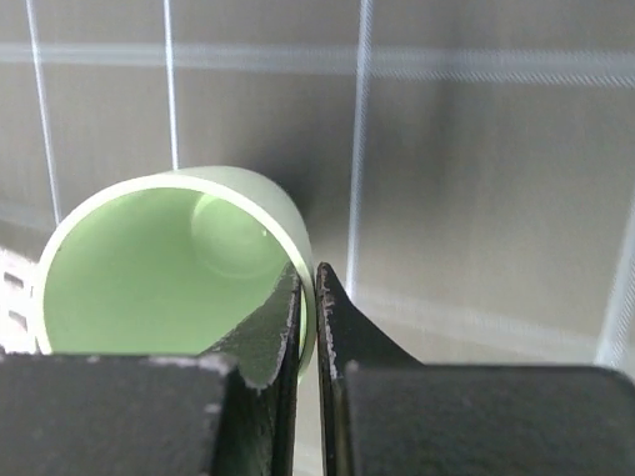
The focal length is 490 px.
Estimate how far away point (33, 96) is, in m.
0.298
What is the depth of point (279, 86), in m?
0.221
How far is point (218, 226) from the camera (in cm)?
21.1
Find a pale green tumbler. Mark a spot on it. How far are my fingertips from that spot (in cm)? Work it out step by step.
Where the fingertips would meet: pixel (308, 274), depth ≈ 14.9 cm
Pale green tumbler: pixel (164, 259), depth ≈ 18.8 cm
Ahead = object depth − fingertip depth = 18.8 − 14.9 = 3.9 cm
Right of the fingertips ≈ -5.6 cm
Down from the fingertips ≈ -0.1 cm
Total distance = √(ahead² + right² + down²) = √(3.9² + (-5.6)² + (-0.1)²) = 6.8 cm
